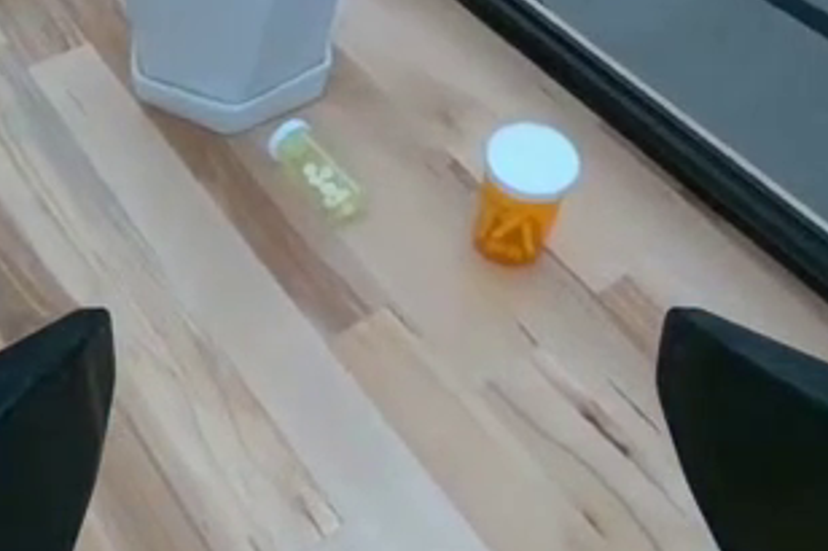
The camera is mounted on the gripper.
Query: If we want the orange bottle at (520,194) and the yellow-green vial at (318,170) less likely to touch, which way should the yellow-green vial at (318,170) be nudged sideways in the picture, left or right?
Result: Left
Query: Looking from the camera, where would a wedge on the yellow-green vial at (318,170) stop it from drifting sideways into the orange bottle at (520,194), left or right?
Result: Right
